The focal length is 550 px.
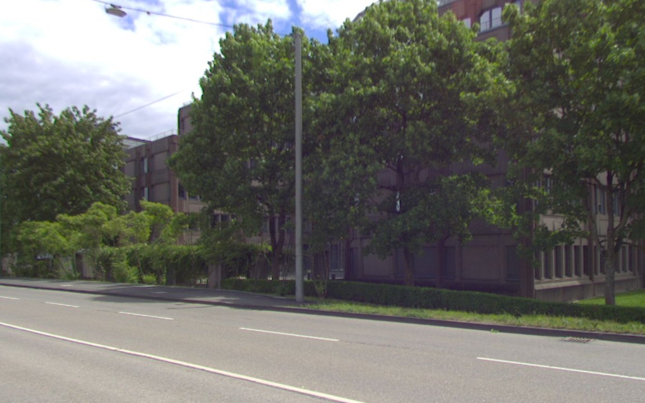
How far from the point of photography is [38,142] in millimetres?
46752

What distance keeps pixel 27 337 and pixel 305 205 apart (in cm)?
1233

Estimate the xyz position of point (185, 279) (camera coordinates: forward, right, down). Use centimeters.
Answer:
(3232, -784, 439)

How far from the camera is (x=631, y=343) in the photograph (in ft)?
30.9

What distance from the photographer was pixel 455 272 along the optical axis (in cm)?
2950

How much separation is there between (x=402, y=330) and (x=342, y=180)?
26.0 feet

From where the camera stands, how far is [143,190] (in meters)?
60.2

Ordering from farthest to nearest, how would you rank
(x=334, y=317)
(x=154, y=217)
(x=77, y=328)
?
(x=154, y=217)
(x=334, y=317)
(x=77, y=328)

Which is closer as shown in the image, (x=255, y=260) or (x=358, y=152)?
(x=358, y=152)

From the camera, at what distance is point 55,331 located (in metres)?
12.5

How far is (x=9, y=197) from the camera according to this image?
4932 centimetres

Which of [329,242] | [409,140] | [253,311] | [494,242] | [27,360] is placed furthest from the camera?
[494,242]

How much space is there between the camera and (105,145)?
50.9 metres

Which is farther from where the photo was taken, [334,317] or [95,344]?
[334,317]

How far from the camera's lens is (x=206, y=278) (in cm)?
3066

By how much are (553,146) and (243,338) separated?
33.0ft

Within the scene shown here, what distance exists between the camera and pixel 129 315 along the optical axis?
53.3 ft

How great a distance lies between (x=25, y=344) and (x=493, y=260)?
22.5 metres

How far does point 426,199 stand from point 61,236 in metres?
32.2

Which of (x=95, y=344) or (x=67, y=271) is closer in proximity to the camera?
(x=95, y=344)

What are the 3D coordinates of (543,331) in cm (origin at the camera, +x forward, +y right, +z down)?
(1064, 442, 251)

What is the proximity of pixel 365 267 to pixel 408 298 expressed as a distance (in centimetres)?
1410

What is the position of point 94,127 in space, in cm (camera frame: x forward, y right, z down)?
(5089, -1985, -619)
